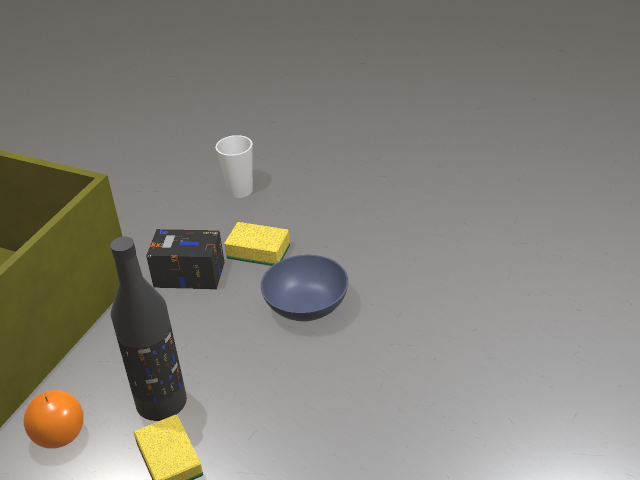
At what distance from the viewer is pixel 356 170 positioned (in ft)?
6.032

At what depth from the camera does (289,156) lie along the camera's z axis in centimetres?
189.2

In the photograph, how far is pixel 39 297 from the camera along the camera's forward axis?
4.580 ft

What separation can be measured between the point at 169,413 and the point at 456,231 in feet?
2.011

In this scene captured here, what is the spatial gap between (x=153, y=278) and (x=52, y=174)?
23.8 centimetres

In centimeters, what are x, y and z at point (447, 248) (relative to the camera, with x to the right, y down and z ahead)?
(22.1, 1.5, 163.5)

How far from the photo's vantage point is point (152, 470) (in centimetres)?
126.6

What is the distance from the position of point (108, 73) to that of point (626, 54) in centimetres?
119.5

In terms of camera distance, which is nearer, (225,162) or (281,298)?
(281,298)

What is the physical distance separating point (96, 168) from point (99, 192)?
44.5 cm

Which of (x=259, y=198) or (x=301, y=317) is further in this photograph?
(x=259, y=198)

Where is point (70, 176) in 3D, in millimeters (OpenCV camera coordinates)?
(-399, -101, 1505)

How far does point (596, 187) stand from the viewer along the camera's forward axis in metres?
1.747

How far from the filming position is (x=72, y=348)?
1499 millimetres

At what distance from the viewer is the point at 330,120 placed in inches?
78.34

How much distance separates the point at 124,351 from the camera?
4.244ft

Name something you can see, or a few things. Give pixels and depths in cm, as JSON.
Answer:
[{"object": "cup", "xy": [236, 164], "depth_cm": 173.4}, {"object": "bottle", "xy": [145, 339], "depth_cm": 126.9}]

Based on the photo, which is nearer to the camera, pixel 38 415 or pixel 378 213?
pixel 38 415
